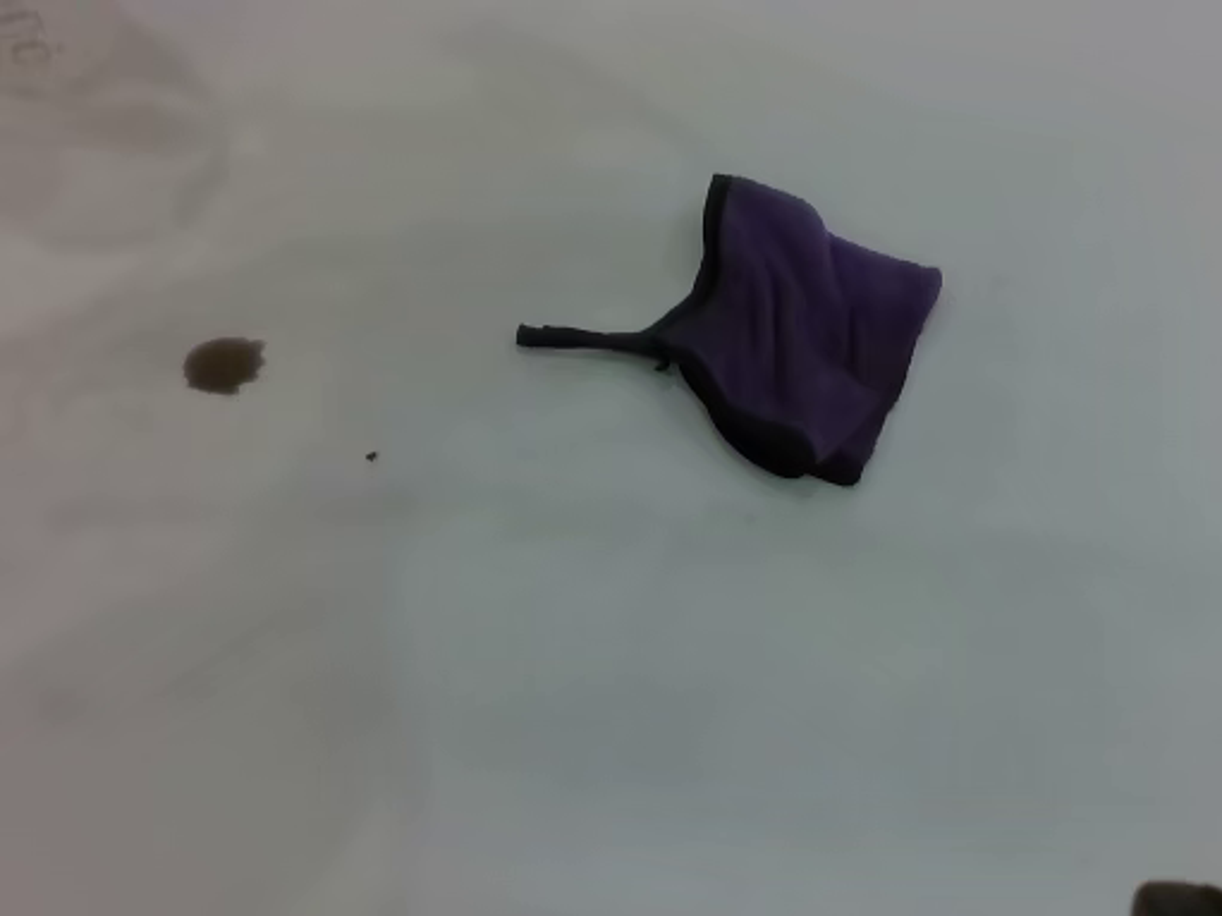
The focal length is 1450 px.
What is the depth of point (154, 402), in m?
0.605
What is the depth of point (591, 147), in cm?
68.4
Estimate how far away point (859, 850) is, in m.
0.500
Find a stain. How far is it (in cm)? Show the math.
Pixel: (221, 364)
Edges: (185, 367), (261, 367)
Span in the image = 261 - 185 = 76 px
Actual span ≈ 3.2 cm
Distance from the camera = focal length · actual span / span in the image = 1450 · 3.2 / 76 = 61.1 cm
